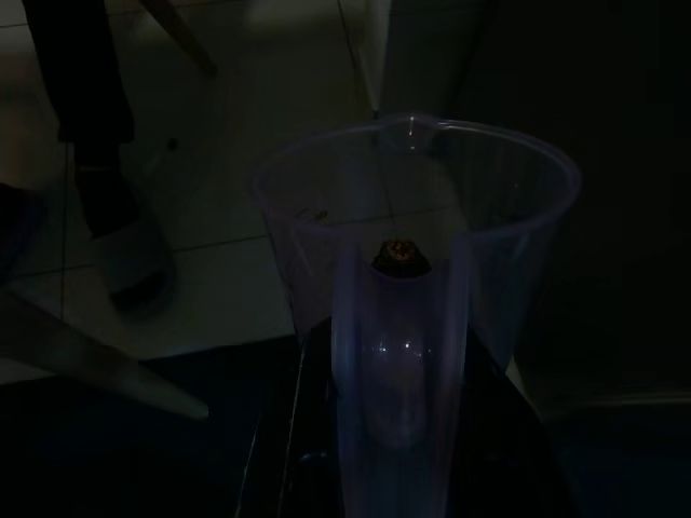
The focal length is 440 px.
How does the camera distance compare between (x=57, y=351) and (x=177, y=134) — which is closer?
(x=57, y=351)

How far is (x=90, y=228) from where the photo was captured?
68.5 cm

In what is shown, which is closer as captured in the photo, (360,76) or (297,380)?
(297,380)

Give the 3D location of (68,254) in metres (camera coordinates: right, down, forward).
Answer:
(-0.474, -0.001, 0.732)

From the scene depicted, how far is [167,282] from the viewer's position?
702 millimetres

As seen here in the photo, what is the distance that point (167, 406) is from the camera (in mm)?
547

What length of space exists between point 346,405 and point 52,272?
816 millimetres

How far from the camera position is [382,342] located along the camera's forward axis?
0.08m

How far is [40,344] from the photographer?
0.34m

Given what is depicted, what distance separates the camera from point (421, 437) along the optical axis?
3.06 inches

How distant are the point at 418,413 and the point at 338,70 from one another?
889 millimetres

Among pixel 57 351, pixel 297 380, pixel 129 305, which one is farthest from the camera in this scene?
pixel 129 305

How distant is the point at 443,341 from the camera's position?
0.07 meters

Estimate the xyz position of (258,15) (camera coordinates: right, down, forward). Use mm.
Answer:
(-187, -506, 909)

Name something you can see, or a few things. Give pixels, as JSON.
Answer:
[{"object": "clear plastic cup", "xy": [433, 205]}]

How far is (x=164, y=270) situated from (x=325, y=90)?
0.46m

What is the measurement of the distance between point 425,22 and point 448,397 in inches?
24.51

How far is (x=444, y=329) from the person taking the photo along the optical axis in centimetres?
7.6
